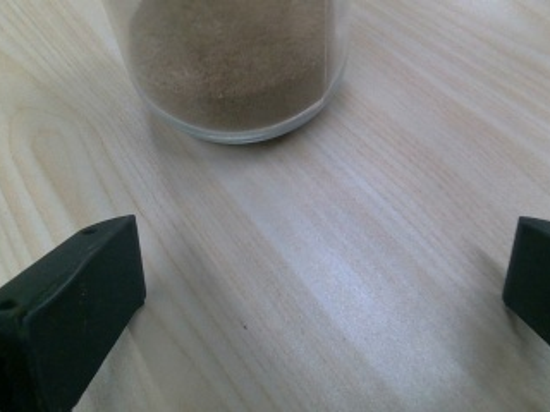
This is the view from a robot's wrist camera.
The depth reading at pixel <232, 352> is 9.9 centimeters.
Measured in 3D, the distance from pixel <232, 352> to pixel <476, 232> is 8.1 centimeters.
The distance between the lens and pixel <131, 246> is 8.2 centimeters.
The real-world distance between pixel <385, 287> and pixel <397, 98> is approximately 7.3 centimeters.
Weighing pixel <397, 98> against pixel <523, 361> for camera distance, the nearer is pixel <523, 361>.
